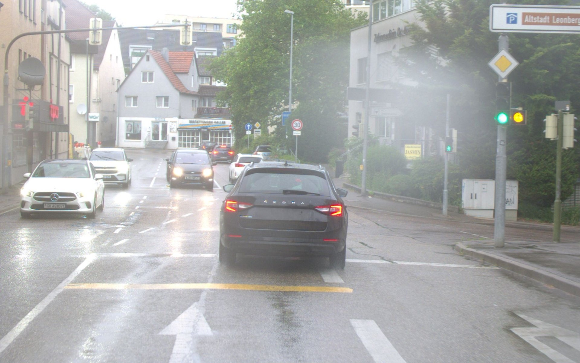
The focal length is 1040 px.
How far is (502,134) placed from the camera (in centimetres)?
3810

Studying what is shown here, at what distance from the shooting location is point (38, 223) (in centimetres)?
2286

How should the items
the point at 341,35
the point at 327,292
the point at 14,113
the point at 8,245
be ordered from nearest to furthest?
the point at 327,292 → the point at 8,245 → the point at 14,113 → the point at 341,35

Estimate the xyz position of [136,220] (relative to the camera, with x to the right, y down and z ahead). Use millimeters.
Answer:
(-3562, 989, 24423)

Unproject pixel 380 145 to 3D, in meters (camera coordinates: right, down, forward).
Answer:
(4.13, -1.43, 46.42)

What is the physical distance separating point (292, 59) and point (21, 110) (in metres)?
29.1

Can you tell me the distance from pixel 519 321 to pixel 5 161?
30.0 metres

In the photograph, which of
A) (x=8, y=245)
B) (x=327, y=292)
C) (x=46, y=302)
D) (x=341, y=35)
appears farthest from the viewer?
(x=341, y=35)

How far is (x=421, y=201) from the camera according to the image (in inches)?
1543

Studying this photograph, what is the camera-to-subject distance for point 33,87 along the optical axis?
4440 centimetres

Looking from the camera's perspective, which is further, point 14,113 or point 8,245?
point 14,113

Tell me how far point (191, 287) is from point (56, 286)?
157cm

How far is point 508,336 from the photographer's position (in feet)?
31.1

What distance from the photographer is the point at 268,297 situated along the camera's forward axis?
11.3m

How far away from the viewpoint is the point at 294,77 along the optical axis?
2705 inches

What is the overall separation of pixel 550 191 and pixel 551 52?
5.51 metres

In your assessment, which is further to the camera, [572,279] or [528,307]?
[572,279]

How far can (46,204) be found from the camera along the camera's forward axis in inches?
991

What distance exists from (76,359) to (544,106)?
1233 inches

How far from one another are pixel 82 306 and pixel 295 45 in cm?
6016

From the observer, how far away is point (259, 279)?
42.8 ft

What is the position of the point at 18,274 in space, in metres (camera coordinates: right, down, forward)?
(-3.55, 1.27, 13.62)
